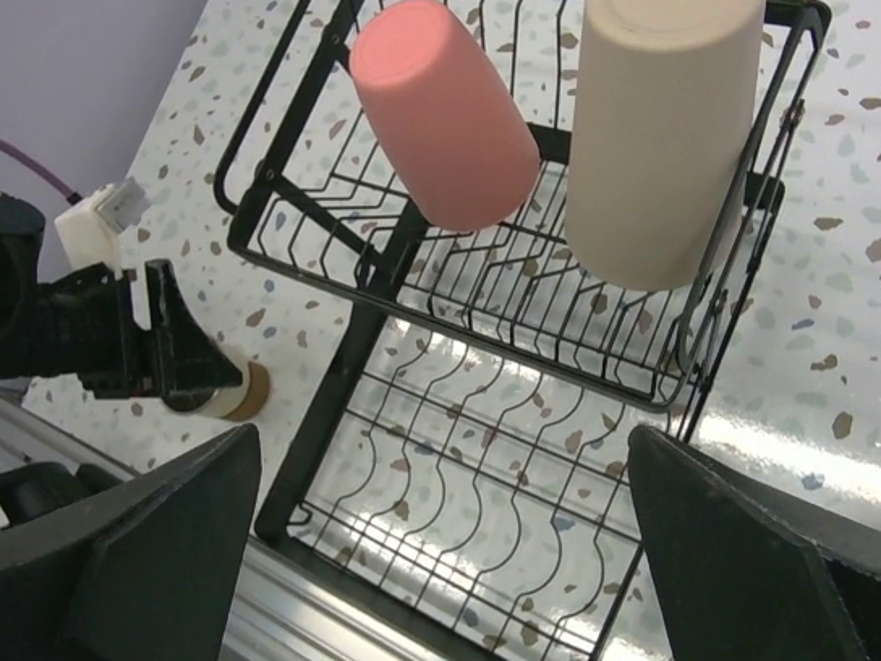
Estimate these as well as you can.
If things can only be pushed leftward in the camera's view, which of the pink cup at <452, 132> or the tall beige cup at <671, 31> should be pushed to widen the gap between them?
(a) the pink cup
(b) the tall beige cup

a

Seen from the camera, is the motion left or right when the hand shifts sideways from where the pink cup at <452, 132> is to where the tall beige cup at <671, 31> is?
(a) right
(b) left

a

